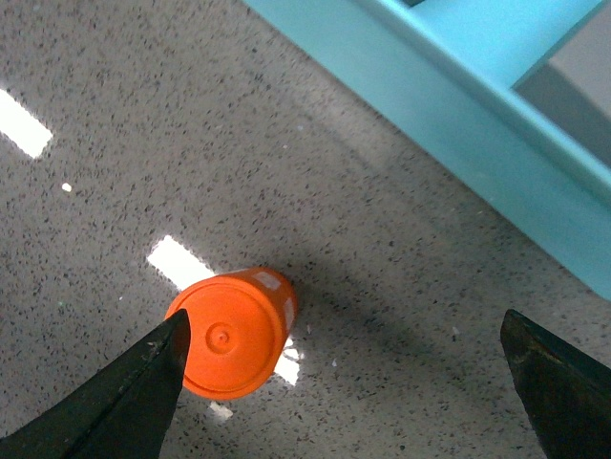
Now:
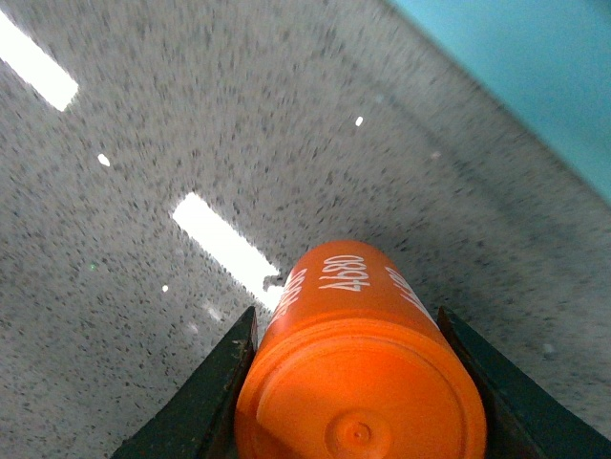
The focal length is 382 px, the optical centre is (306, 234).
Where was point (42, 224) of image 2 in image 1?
[9, 245]
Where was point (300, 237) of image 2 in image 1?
[239, 246]
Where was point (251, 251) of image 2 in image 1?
[197, 262]
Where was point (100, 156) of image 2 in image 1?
[63, 183]
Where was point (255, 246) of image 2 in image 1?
[200, 255]
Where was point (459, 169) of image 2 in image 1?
[369, 182]
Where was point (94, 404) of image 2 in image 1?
hidden
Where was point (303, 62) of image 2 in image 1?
[236, 101]
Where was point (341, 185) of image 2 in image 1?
[272, 199]
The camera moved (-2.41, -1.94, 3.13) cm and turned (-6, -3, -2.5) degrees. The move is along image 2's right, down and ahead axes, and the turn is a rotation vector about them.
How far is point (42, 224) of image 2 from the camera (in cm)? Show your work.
Match in image 1: (9, 245)
Lens distortion: small
Without the rotation = (9, 245) rotated by (6, 3, 2.5) degrees = (39, 193)
Parallax in y = 193 - 224 = -31 px
Pixels from centre = 193 - 234 = -41 px
Depth = (focal length * move down - pixels from centre * move ahead) / parallax = (382 * (-1.94) - (-41) * 3.13) / (-31) = (-741.08 - (-128.33)) / (-31) = -612.75 / (-31) = 19.8 cm
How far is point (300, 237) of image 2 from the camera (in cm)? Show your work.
Match in image 1: (239, 246)
Lens distortion: small
Without the rotation = (239, 246) rotated by (6, 3, 2.5) degrees = (260, 204)
Parallax in x = 260 - 300 = -40 px
Pixels from centre = 260 - 306 = -46 px
Depth = (focal length * move right - pixels from centre * move ahead) / parallax = (382 * (-2.41) - (-46) * 3.13) / (-40) = (-920.62 - (-143.98)) / (-40) = -776.64 / (-40) = 19.4 cm
